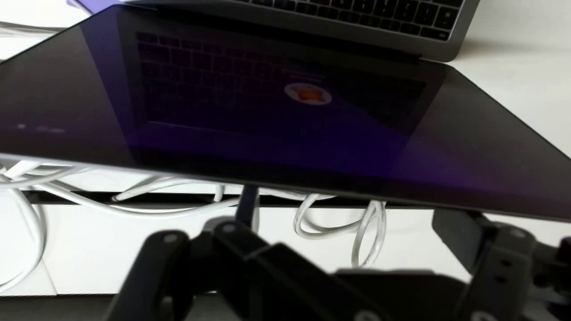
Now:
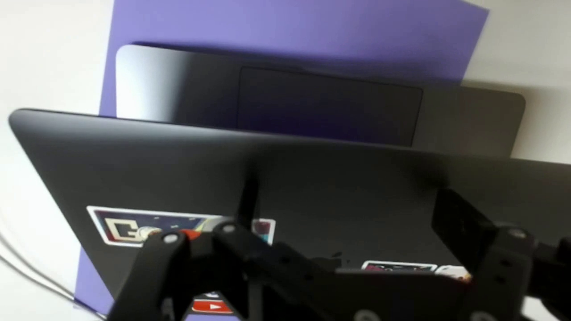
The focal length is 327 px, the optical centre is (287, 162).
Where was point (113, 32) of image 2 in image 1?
out of view
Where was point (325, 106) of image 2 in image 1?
out of view
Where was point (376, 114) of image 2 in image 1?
out of view
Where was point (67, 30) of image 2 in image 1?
out of view
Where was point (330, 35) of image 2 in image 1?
out of view
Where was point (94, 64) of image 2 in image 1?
out of view
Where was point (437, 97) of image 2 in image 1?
out of view
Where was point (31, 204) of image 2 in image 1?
out of view
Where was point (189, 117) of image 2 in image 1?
out of view
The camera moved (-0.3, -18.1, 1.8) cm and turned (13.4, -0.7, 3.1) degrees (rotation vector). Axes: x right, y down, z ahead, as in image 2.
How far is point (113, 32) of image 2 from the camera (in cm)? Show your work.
In image 1: out of view, so can't triangulate
Depth: about 22.6 cm
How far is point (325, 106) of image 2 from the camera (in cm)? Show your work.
In image 1: out of view, so can't triangulate
Depth: about 24.5 cm
